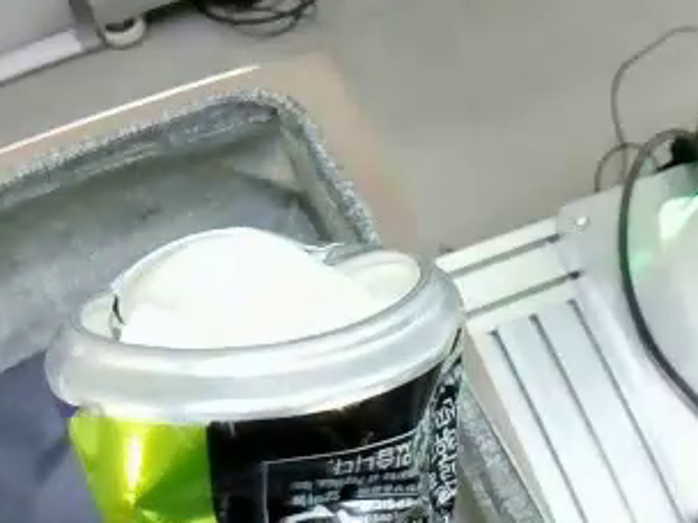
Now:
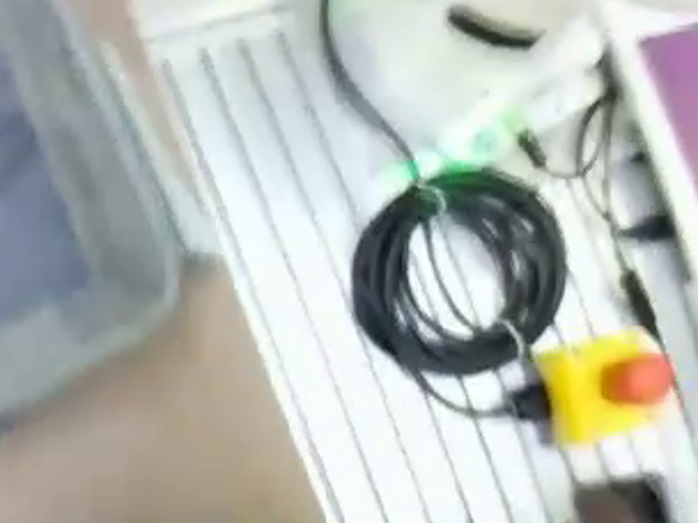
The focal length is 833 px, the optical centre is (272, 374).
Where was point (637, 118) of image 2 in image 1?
out of view
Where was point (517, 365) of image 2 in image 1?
out of view
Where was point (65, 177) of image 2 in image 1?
out of view
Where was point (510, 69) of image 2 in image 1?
out of view
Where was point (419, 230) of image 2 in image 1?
out of view
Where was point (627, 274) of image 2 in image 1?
out of view
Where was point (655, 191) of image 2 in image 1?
out of view
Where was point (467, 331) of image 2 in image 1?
out of view
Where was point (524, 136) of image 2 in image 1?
out of view
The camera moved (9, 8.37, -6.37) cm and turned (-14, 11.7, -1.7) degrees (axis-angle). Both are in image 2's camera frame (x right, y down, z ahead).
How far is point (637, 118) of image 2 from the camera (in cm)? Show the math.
In image 1: out of view, so can't triangulate
Depth ≈ 60.1 cm
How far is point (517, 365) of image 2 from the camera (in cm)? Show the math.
In image 1: out of view, so can't triangulate
Depth ≈ 59.3 cm
